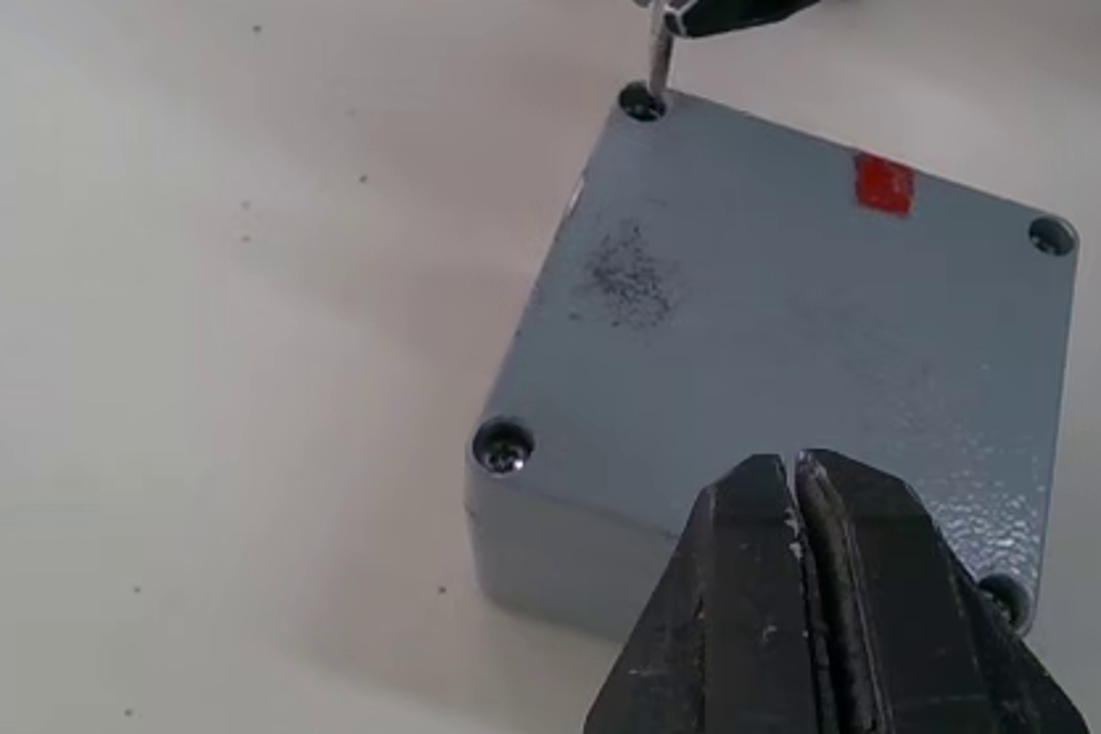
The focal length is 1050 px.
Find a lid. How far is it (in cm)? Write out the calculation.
Location: (772, 304)
Opposite edges: (531, 298), (1059, 401)
Apparent size = √((1059 - 531)² + (401 - 298)²) = 538 px
Actual size ≈ 7.7 cm
Depth = focal length × actual size / apparent size = 1050 × 7.7 / 538 = 15.0 cm
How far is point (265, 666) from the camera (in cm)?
16.7
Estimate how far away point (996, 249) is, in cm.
16.0
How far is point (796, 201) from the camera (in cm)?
15.8
